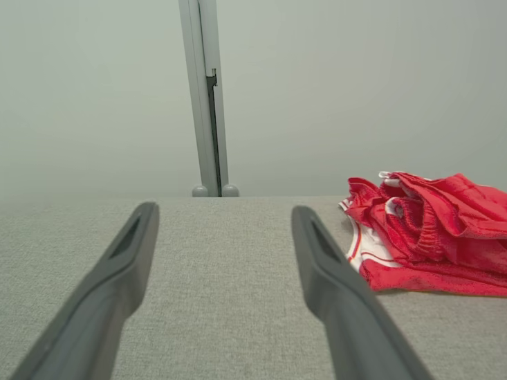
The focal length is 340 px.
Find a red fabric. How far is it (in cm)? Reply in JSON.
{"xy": [474, 243], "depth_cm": 28.0}
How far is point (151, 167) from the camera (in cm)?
80.0
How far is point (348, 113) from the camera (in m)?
0.689
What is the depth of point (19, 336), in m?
0.279
